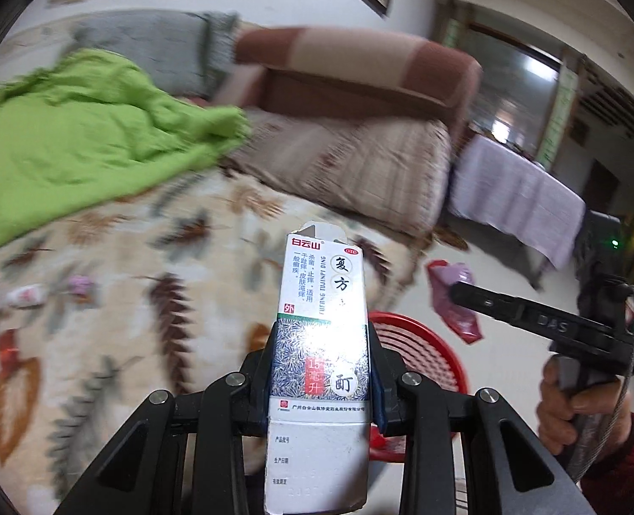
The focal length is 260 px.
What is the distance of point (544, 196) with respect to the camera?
122.8 cm

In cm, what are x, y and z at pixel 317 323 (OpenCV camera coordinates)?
(0.0, 2.3, 9.1)

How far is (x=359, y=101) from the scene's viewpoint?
2.318 ft

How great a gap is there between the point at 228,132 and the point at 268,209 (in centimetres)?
31.7

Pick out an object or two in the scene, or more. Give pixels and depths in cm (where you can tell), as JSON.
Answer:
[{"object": "red mesh basket", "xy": [419, 353]}, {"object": "bag", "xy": [453, 319], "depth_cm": 20.0}, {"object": "white medicine carton", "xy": [321, 302], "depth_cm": 9.6}, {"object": "cloth-covered table", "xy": [521, 200], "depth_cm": 134.6}]

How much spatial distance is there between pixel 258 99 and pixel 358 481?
110.0 cm

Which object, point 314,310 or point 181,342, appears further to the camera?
point 181,342

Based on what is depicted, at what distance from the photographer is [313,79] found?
74.0 centimetres

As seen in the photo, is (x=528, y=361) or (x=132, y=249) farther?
(x=528, y=361)

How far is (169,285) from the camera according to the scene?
0.316 m

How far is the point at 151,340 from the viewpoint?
9.55 inches

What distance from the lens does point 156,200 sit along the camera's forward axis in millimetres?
501

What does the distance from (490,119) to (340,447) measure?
4123 mm

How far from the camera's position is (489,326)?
3.444 feet

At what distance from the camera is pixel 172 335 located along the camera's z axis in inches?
10.12

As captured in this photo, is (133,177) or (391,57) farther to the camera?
(391,57)

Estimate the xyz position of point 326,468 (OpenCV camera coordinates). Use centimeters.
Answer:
(0.2, 6.6, 6.2)

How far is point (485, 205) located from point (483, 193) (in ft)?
0.292
